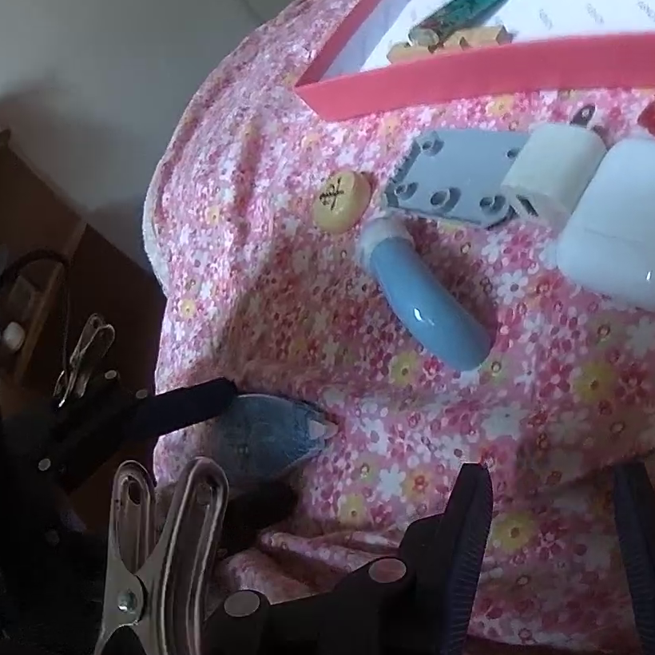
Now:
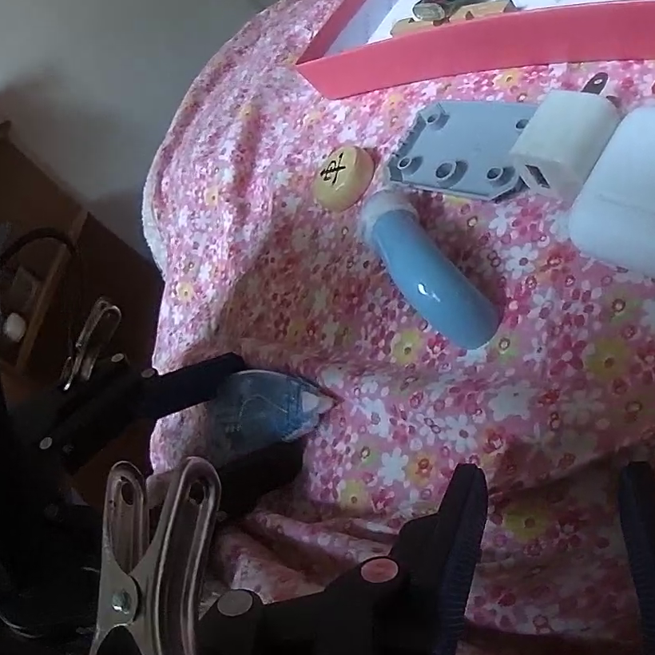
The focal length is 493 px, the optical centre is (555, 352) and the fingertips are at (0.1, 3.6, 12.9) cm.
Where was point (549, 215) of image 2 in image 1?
[538, 243]
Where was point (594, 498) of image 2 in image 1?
[576, 508]
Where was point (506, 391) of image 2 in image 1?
[498, 412]
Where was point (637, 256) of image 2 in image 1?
[621, 285]
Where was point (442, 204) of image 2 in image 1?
[436, 230]
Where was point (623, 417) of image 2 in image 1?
[607, 436]
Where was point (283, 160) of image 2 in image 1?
[283, 182]
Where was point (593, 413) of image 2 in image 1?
[580, 433]
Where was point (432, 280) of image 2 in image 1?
[427, 306]
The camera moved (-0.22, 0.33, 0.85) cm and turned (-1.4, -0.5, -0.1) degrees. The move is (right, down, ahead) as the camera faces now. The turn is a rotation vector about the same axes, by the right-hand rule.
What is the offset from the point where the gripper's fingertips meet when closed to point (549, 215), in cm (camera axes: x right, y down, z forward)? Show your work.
Same point in image 1: (538, 243)
Lens distortion: too large to triangulate
Depth: about 15.7 cm
Right of the camera = (x - centre x) * depth / focal length = (549 - 555) * 15.7 / 493 = -0.2 cm
Down from the camera = (y - centre y) * depth / focal length = (215 - 352) * 15.7 / 493 = -4.4 cm
From the fingertips = (right, down, depth) - fingertips = (-0.2, -4.4, 15.7) - (0.1, 3.6, 12.9) = (-0.3, -8.0, 2.8) cm
Between the fingers? no
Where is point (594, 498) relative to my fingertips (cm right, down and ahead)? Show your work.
Same point in image 1: (576, 508)
Lens distortion: too large to triangulate
Depth: about 12.2 cm
Right of the camera: about 1.0 cm
Down from the camera: about 3.8 cm
From the fingertips = (right, down, depth) - fingertips = (1.0, 3.8, 12.2) - (0.1, 3.6, 12.9) = (0.9, 0.2, -0.7) cm
Between the fingers? yes
